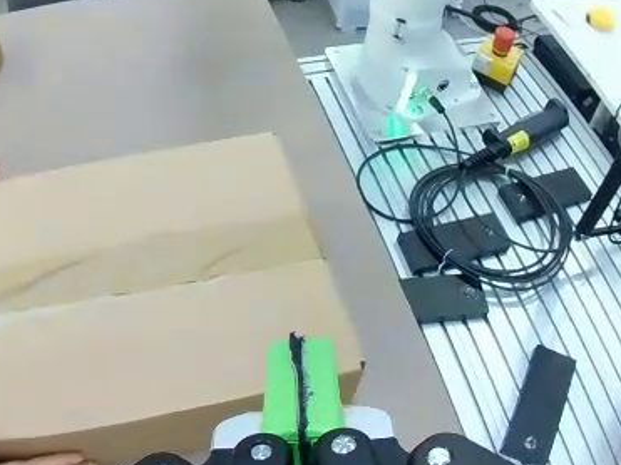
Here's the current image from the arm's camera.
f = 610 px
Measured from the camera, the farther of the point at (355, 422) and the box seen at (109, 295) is the box seen at (109, 295).
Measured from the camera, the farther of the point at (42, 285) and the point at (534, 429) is the point at (534, 429).
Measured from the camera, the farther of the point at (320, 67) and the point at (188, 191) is the point at (320, 67).
